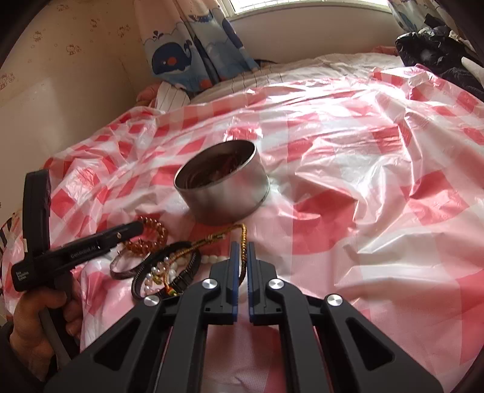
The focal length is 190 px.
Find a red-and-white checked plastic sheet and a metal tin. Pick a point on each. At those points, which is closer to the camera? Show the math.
Red-and-white checked plastic sheet: pixel (372, 213), depth ~ 11.9 cm
Metal tin: pixel (217, 198), depth ~ 16.8 cm
Comparison: 11.9 < 16.8
Closer to the camera: red-and-white checked plastic sheet
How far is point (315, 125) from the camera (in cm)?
24.9
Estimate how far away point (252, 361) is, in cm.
7.7
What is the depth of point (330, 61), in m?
0.588
